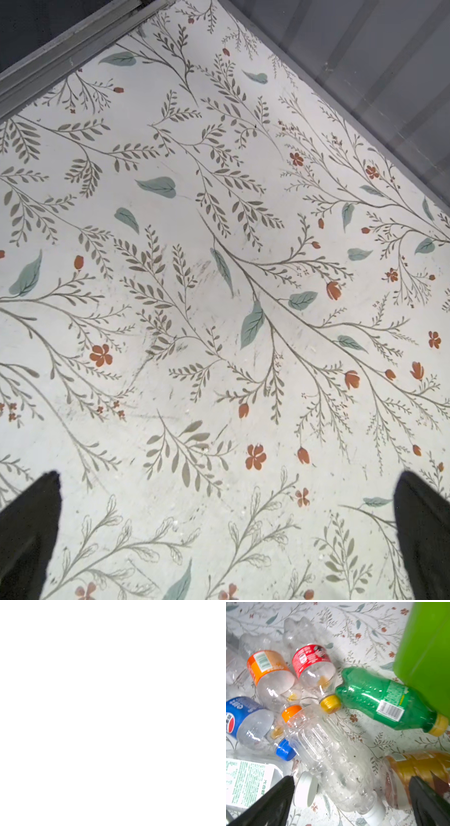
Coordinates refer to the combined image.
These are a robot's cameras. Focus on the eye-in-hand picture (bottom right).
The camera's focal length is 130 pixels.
the green bottle @ x=383, y=701 observed depth (centimetres) ... 16
approx. length of the green bottle @ x=383, y=701 (centimetres) ... 15
viewer distance to the amber bottle @ x=441, y=772 (centimetres) ... 14
estimated 3D distance, the amber bottle @ x=441, y=772 to the green bottle @ x=383, y=701 (centimetres) ... 10
